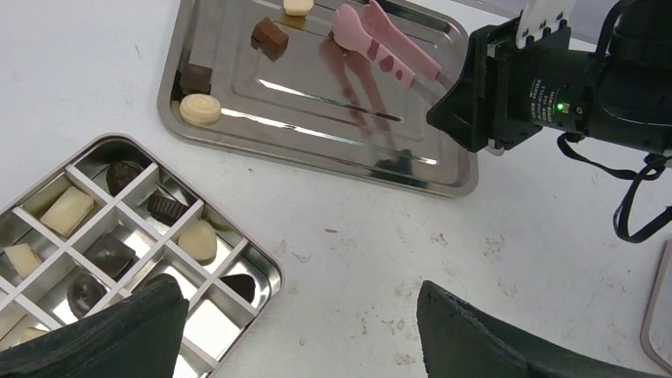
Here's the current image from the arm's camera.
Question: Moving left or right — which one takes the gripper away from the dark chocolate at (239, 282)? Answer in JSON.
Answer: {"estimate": "right"}

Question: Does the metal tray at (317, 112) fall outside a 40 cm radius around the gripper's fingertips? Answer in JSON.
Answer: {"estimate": false}

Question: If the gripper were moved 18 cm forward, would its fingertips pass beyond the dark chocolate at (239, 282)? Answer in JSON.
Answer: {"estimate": true}

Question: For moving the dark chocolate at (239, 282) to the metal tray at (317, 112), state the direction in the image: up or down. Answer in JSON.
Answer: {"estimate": "up"}

